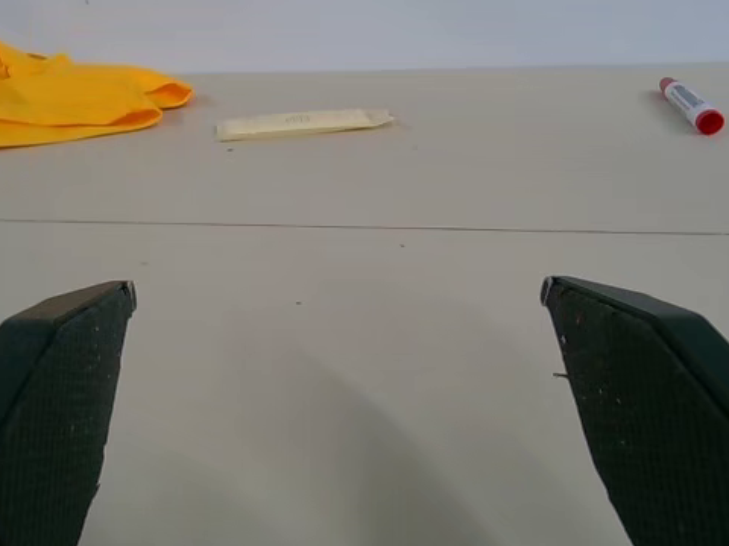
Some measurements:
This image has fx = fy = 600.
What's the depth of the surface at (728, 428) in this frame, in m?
0.065 m.
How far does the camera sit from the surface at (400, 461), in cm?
14.0 cm.
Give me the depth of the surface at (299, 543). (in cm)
12.1 cm.
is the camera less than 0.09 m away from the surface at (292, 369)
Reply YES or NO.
NO.
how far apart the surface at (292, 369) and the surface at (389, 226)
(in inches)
4.5 in.
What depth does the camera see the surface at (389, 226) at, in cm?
27.0 cm.
